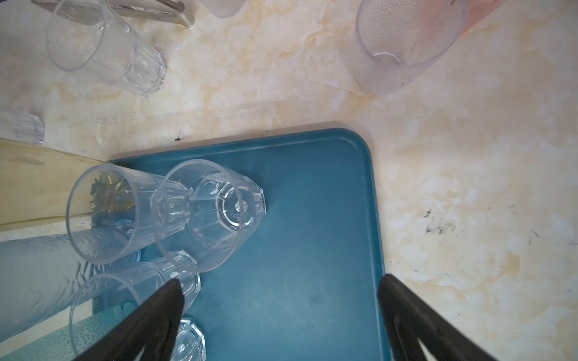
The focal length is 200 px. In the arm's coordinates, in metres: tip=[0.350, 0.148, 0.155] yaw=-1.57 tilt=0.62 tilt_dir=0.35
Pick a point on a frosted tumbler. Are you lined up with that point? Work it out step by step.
Frosted tumbler: pixel (125, 55)
Spot straight below the gripper: (312, 236)
Gap right in the picture ≈ -0.210 m
Gap up in the picture ≈ 0.193 m
Picture right, in the arm's axes = (cos(yaw), sin(yaw)) = (cos(-1.57), sin(-1.57)) = (0.001, -1.000)
Picture up, in the arm's axes = (-sin(yaw), cos(yaw)) = (1.000, 0.001)
Move = gap right * picture right + gap up * picture up = -0.210 * (0.001, -1.000) + 0.193 * (1.000, 0.001) = (0.193, 0.210) m
Target = tip + move = (0.350, 0.148) + (0.193, 0.210) = (0.543, 0.358) m
Distance to move = sqrt(0.193^2 + 0.210^2) = 0.285 m
Lined up (within 0.02 m)? 0.285 >= 0.02, so no
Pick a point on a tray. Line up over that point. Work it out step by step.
Tray: pixel (286, 302)
Spot straight below the gripper: (312, 236)
Gap right in the picture ≈ -0.031 m
Gap up in the picture ≈ -0.072 m
Picture right, in the arm's axes = (cos(yaw), sin(yaw)) = (cos(-1.57), sin(-1.57)) = (0.001, -1.000)
Picture up, in the arm's axes = (-sin(yaw), cos(yaw)) = (1.000, 0.001)
Move = gap right * picture right + gap up * picture up = -0.031 * (0.001, -1.000) + (-0.072) * (1.000, 0.001) = (-0.072, 0.031) m
Target = tip + move = (0.350, 0.148) + (-0.072, 0.031) = (0.278, 0.179) m
Distance to move = sqrt((-0.072)^2 + 0.031^2) = 0.078 m
Lined up to begin with (within 0.02 m)? 0.078 >= 0.02, so no
